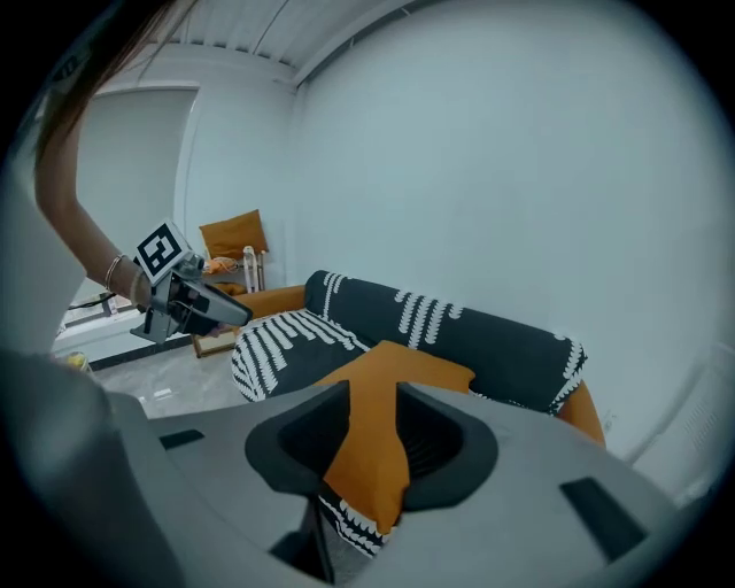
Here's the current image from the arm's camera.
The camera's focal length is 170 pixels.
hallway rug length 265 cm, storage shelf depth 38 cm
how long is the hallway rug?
265 cm
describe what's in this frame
A gripper holds a mustard-orange cushion in front of a sofa with a black-and-white cover, while a person's arm with a second, tagged gripper reaches in from the left.
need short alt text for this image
Fisheye gripper view of handling a cushion by a sofa in a white-walled room.
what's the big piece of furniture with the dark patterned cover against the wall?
a sofa
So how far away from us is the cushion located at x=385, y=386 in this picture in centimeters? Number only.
45.1
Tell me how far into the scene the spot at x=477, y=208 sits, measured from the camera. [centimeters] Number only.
56.5
